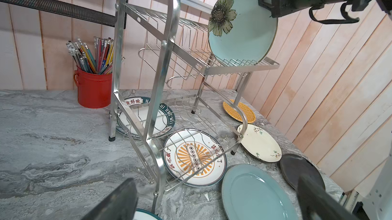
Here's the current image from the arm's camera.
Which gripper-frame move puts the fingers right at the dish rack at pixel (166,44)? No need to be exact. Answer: The dish rack at pixel (166,44) is 68 millimetres left, 43 millimetres up and 173 millimetres forward.
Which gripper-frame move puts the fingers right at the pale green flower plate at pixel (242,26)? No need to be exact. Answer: The pale green flower plate at pixel (242,26) is 76 millimetres right, 42 millimetres up and 403 millimetres forward.
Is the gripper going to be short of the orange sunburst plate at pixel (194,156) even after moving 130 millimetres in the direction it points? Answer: yep
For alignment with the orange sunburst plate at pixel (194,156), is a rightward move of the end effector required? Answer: nope
